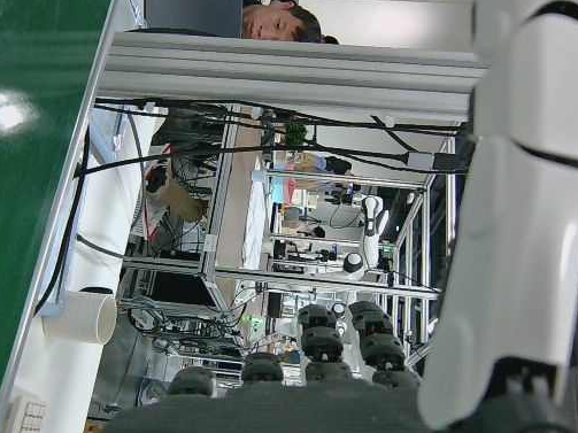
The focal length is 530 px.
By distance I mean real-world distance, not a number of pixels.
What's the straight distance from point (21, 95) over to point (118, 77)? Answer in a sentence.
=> The direct distance between point (21, 95) and point (118, 77) works out to 26.0 cm.
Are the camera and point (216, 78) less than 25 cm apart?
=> nope
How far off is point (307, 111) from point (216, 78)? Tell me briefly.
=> distance from point (216, 78) to point (307, 111) is roughly 9.0 cm
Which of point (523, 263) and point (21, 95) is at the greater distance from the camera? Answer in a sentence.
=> Between point (21, 95) and point (523, 263), the one that lies farther from the camera is point (21, 95).
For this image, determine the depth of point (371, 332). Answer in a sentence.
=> Relative to the camera, point (371, 332) sits at a depth of 20.7 cm.
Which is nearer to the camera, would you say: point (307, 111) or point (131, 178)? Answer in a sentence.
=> Between point (307, 111) and point (131, 178), the one more in the foreground is point (307, 111).
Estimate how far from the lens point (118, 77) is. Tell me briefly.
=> Judging by eye, point (118, 77) is 50.7 cm from the camera.
